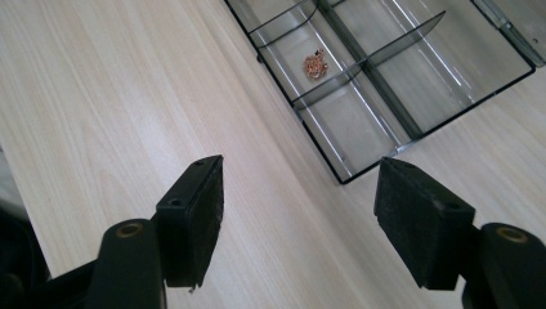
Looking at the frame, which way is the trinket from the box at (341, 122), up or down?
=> Up
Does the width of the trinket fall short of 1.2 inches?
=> Yes
